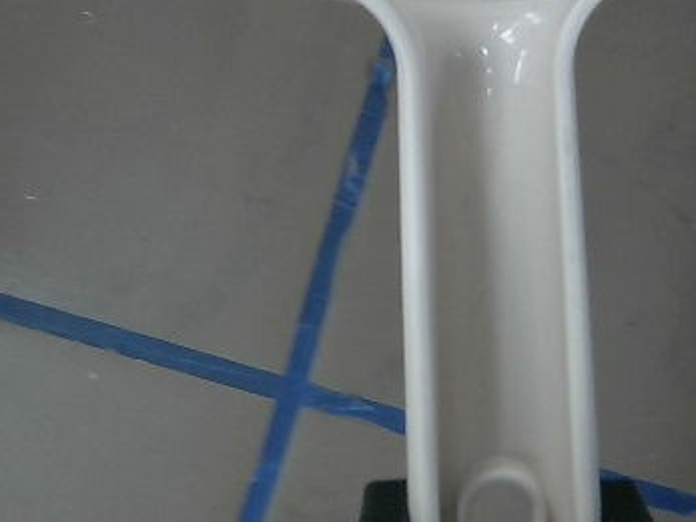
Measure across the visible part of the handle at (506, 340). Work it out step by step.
Actual span ≈ 2.8 cm
Edges: (406, 345), (587, 337)
Span in the image = √((587 - 406)² + (345 - 337)²) = 181 px
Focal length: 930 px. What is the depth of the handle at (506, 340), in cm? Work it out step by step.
Distance from the camera = focal length · actual span / span in the image = 930 · 2.8 / 181 = 14.4 cm
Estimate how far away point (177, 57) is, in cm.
33.9
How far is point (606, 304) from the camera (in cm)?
36.0
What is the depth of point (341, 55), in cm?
34.4
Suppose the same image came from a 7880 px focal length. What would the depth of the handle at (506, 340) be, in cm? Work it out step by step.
Distance from the camera = focal length · actual span / span in the image = 7880 · 2.8 / 181 = 121.9 cm
